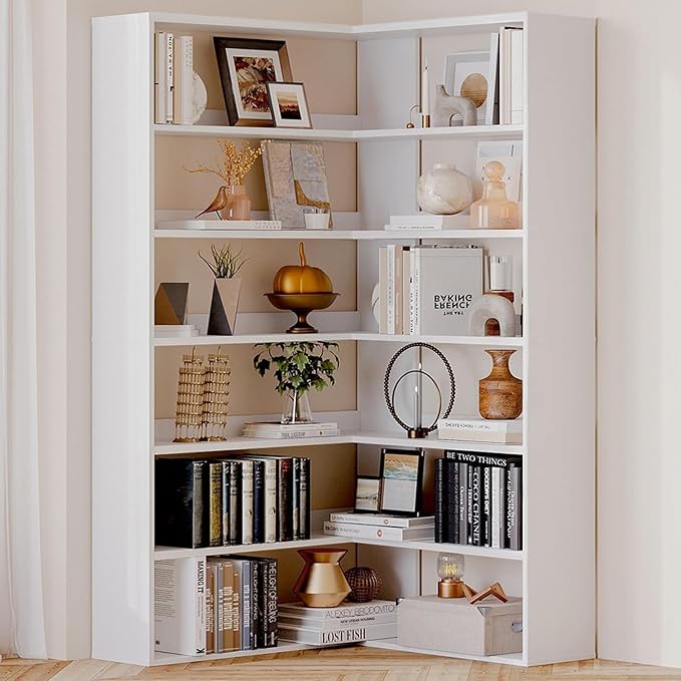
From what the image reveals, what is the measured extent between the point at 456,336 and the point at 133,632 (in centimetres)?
131

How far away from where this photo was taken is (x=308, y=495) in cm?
699

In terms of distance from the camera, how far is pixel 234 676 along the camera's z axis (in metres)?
6.38

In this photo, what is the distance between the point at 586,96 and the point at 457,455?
3.77 feet

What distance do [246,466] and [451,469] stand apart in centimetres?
62

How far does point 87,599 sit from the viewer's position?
6715 mm

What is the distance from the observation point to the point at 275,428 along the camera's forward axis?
694cm

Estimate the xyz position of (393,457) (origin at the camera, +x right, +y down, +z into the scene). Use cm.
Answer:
(17, 37, 718)

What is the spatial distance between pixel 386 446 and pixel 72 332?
4.24 feet

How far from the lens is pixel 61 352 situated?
21.8 ft

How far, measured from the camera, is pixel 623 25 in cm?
670

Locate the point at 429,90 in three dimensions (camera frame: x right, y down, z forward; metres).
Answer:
(0.28, -0.78, 7.16)

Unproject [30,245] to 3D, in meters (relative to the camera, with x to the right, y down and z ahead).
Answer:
(-0.91, -0.28, 6.66)

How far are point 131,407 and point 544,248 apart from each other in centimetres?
128

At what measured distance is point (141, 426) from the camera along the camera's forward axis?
651 cm

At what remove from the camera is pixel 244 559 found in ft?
22.9

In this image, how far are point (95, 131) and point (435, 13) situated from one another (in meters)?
1.30

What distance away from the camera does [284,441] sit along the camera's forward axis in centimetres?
689
